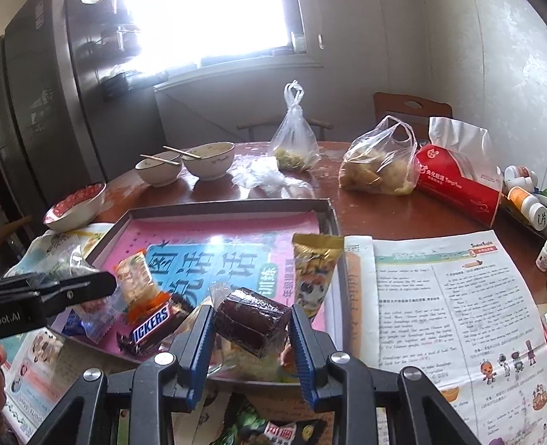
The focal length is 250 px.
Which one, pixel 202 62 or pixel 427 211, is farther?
pixel 202 62

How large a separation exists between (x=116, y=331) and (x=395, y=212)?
1.294 feet

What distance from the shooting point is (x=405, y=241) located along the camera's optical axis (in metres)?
0.287

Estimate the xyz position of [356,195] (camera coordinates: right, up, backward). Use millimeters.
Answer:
(141, 47, -397)

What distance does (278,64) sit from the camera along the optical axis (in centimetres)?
107.1

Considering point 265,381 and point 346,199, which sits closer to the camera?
point 265,381

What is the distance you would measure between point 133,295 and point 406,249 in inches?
12.30

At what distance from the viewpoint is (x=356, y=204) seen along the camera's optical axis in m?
0.373

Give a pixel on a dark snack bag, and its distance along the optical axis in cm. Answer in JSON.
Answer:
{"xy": [276, 442], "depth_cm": 10.4}

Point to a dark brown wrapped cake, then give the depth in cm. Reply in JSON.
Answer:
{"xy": [251, 320], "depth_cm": 9.8}

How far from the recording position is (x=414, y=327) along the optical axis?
0.618ft

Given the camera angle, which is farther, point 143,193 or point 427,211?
point 143,193

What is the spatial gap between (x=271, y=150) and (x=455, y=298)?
434 mm

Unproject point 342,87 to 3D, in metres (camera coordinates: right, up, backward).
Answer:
(0.365, 0.698, -1.097)

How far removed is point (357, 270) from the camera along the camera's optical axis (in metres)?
0.251

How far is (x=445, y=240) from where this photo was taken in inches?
10.72

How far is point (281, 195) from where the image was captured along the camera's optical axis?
356 mm

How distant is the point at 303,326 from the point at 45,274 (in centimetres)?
18.9

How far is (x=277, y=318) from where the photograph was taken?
0.321 ft
